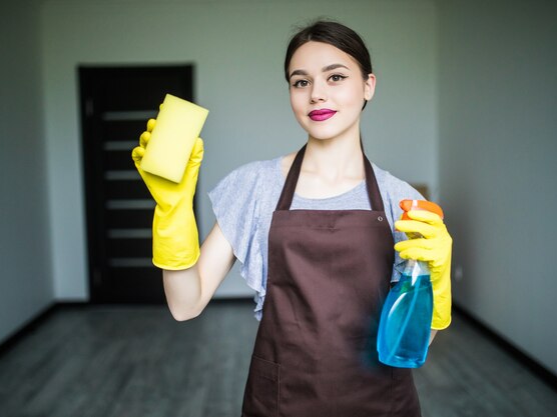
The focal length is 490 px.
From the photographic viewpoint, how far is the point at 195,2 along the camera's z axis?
394 cm

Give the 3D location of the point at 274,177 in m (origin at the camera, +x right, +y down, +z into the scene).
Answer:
(-0.01, -0.06, 1.02)

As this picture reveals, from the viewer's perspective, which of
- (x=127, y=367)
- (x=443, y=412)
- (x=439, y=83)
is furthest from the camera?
(x=439, y=83)

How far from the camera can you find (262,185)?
1.00 meters

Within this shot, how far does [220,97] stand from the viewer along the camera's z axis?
401cm

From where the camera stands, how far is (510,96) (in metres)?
2.91

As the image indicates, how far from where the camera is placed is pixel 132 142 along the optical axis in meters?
4.03

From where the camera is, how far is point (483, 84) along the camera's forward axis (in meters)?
3.25

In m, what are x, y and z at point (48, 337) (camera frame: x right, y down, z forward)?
(-1.60, 0.90, 3.41)

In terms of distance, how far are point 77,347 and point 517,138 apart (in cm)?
305

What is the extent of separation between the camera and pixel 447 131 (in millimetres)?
3875

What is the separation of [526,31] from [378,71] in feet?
4.71

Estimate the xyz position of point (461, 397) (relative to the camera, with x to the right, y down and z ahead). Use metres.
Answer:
(0.92, 0.95, 2.45)

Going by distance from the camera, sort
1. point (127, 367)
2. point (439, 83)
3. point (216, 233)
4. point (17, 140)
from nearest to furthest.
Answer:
point (216, 233)
point (127, 367)
point (17, 140)
point (439, 83)

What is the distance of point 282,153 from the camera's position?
13.5 feet

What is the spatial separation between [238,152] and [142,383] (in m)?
2.05

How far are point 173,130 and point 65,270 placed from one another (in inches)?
149

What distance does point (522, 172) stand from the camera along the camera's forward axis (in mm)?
2806

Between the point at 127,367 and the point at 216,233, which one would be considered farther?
the point at 127,367

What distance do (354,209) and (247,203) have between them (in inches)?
8.4

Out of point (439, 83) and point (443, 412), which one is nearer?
point (443, 412)

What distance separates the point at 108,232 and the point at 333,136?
139 inches
